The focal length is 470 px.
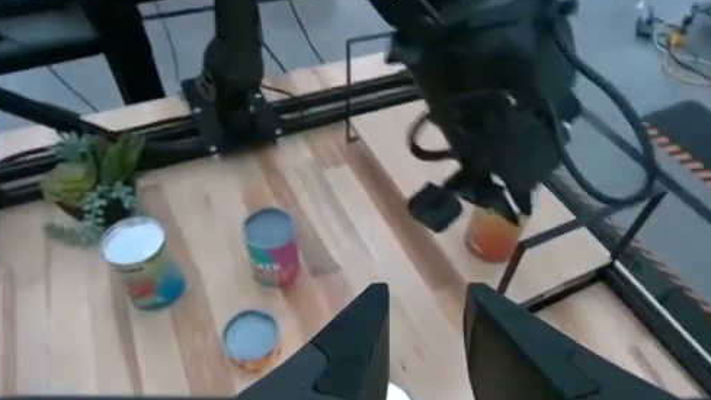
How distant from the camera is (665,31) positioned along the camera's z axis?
9.560ft

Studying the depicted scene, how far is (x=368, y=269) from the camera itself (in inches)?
25.07

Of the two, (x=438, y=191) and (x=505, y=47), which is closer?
(x=505, y=47)

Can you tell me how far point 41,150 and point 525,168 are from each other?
0.744 meters

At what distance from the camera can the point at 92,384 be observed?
0.528 metres

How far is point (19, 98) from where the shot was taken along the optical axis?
625 millimetres

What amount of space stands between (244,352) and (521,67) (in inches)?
16.01

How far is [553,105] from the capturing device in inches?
13.72

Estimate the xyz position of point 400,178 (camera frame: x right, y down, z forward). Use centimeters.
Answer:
(6.8, -3.2, 69.3)

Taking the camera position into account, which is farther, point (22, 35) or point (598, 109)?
point (598, 109)

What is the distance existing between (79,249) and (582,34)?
3114 mm

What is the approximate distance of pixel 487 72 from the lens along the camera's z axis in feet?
1.127

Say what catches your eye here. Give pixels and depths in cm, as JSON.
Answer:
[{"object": "orange can", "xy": [493, 234], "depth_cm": 56.0}]

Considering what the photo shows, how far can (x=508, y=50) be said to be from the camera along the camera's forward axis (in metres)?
0.323

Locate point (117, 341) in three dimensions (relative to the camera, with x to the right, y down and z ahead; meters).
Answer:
(-0.280, 0.167, 0.564)

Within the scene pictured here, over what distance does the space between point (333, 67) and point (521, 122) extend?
2.153ft

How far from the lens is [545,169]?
382mm
